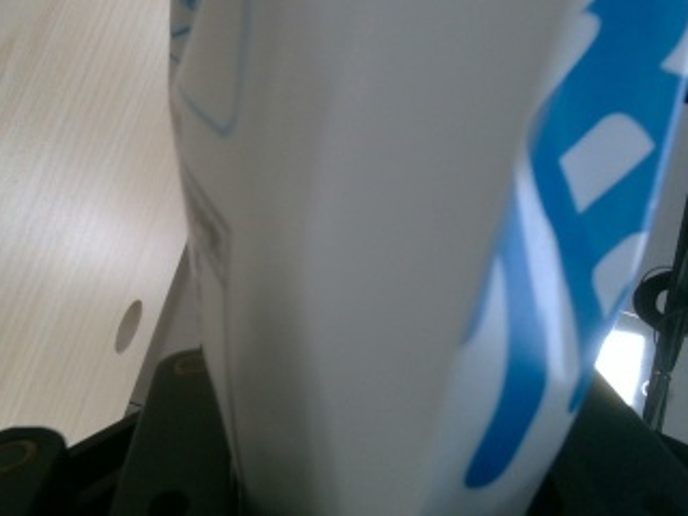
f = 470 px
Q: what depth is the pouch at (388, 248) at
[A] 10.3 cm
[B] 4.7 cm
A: B
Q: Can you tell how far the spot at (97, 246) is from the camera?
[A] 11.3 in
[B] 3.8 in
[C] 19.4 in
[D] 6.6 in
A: A
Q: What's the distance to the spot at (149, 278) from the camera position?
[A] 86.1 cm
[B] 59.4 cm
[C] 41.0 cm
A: C
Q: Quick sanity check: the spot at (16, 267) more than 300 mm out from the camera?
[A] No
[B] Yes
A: A
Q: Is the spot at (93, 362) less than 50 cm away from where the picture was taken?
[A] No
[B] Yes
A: B
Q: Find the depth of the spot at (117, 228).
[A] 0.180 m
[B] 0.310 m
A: B
